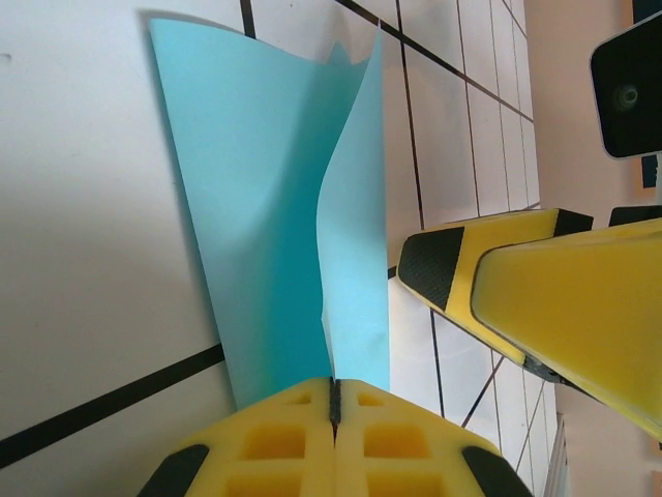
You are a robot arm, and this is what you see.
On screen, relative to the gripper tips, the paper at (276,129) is higher.
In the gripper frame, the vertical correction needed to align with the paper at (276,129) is 52 mm up.
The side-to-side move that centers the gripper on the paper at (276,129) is 16 mm to the left.
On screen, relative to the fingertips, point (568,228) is higher.
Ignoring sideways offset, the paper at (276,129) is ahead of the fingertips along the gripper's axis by 45 mm.
